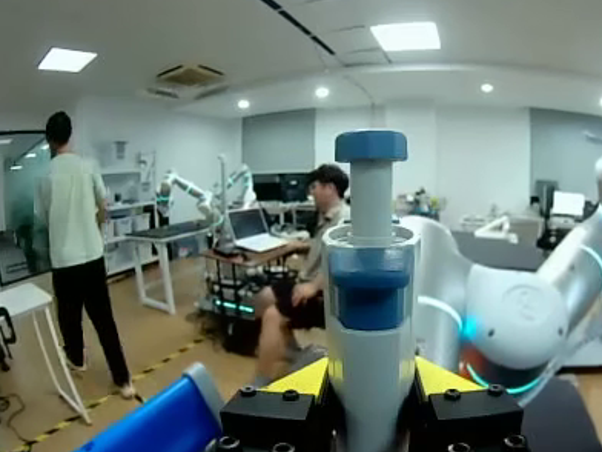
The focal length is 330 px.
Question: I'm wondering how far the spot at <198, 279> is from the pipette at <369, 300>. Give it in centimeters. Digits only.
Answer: 421

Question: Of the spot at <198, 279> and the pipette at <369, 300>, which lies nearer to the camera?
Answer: pipette at <369, 300>

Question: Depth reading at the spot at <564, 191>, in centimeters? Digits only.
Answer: 397

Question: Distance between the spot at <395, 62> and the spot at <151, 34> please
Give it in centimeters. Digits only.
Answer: 269

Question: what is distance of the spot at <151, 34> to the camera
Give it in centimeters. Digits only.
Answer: 245

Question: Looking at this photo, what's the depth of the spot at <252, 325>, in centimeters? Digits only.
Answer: 247

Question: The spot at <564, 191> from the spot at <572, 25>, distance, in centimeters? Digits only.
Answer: 336

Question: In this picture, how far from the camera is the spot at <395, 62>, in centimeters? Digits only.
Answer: 338

